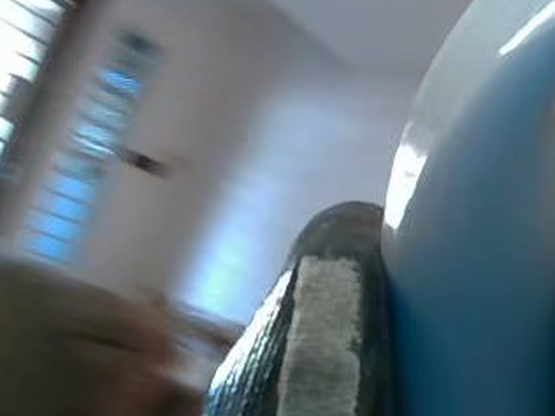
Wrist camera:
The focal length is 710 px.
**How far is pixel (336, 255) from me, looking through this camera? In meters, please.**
0.073 m.

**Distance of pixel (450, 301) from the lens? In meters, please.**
0.069 m.

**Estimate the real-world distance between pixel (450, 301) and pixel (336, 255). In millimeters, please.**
13 mm.

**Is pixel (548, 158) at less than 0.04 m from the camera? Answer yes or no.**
No.

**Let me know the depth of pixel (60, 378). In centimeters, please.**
86.2 cm.

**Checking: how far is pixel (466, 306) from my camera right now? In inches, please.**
2.7 in.

